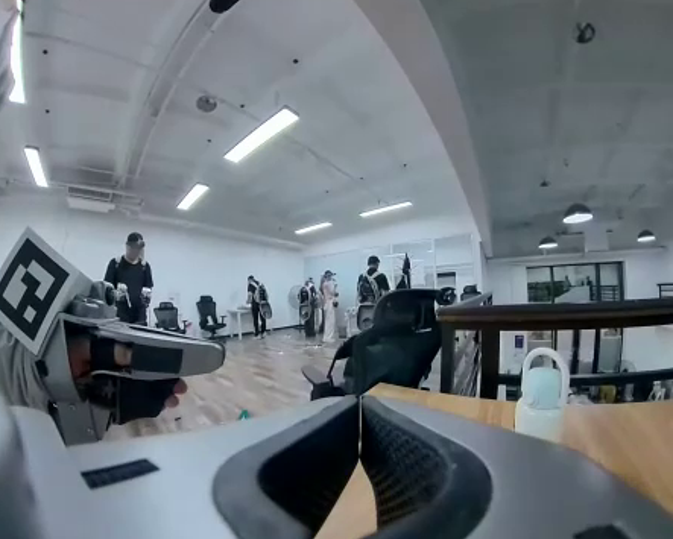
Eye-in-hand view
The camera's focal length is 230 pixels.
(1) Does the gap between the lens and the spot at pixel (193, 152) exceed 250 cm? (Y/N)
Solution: Y.
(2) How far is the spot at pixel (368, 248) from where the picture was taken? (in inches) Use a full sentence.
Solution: The distance between the lens and the spot at pixel (368, 248) is 217.1 in.
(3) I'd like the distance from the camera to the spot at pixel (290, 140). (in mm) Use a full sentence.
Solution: The spot at pixel (290, 140) sits 3475 mm from the camera.
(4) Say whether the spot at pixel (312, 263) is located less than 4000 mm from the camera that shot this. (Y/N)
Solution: N.
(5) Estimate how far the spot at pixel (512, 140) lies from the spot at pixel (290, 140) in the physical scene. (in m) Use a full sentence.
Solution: The real-world distance between the spot at pixel (290, 140) and the spot at pixel (512, 140) is approximately 3.439 m.
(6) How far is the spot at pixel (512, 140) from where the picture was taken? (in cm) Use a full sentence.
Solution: The camera sees the spot at pixel (512, 140) at a depth of 259.0 cm.
